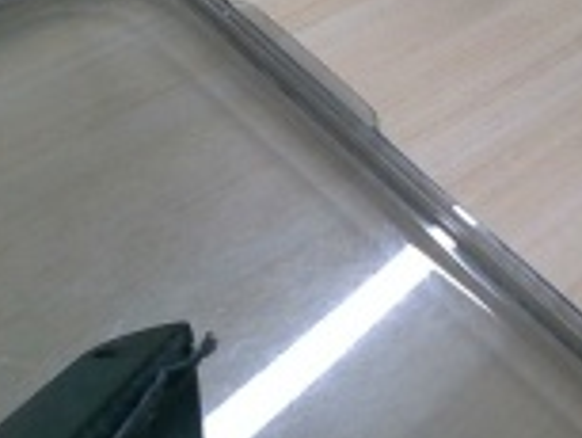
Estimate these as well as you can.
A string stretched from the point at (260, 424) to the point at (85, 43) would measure 8.7 centimeters.
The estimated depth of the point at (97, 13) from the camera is 18.2 centimeters.
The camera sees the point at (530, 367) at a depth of 14.3 centimeters.
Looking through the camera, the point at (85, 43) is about 17.7 centimeters away.
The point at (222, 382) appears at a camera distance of 13.6 centimeters.
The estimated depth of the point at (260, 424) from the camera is 13.2 centimeters.
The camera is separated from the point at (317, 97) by 17.6 centimeters.
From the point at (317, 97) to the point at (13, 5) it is 6.1 centimeters.
